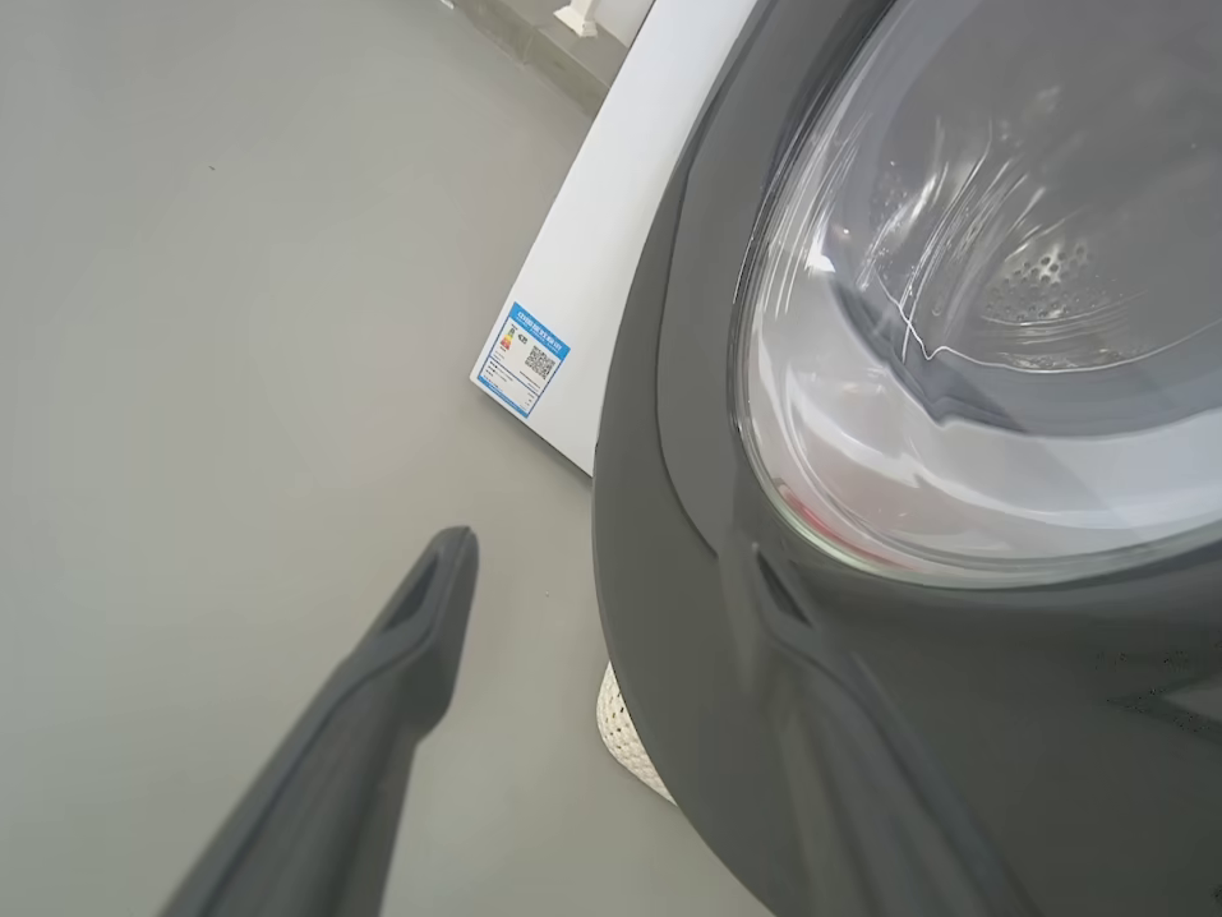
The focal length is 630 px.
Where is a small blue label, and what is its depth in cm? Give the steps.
Location: (525, 353)
Opposite edges: (494, 343), (549, 380)
Size in the image = √((549 − 494)² + (380 − 343)²) = 66 px
Real size ≈ 6.4 cm
Depth = focal length × real size ÷ size in the image = 630 × 6.4 ÷ 66 = 61.1 cm
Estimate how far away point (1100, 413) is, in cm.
43.1
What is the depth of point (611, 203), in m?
0.472
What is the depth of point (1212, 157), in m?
0.341
